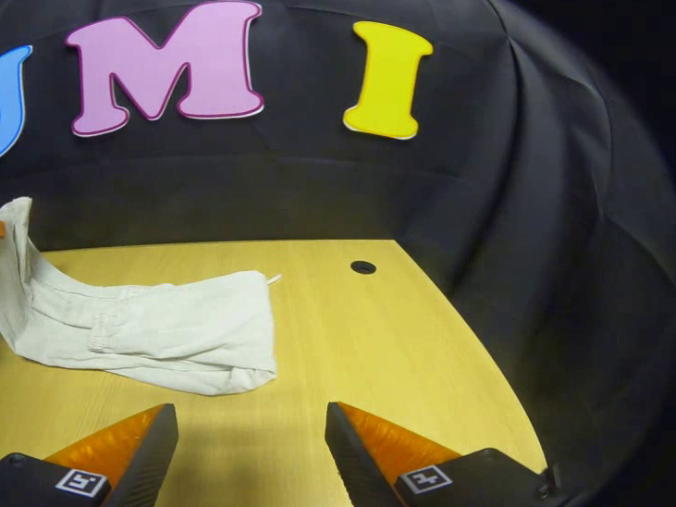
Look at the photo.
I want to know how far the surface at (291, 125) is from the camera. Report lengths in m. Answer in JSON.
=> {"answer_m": 0.512}
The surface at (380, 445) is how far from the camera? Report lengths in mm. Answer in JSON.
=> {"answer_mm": 97}
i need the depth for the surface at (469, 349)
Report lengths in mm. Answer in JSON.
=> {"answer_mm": 428}
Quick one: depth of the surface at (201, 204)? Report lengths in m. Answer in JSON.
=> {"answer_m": 0.567}
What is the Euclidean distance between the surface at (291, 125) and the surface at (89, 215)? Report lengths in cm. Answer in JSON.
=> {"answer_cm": 49.6}
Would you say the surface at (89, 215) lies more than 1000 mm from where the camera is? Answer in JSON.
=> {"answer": false}
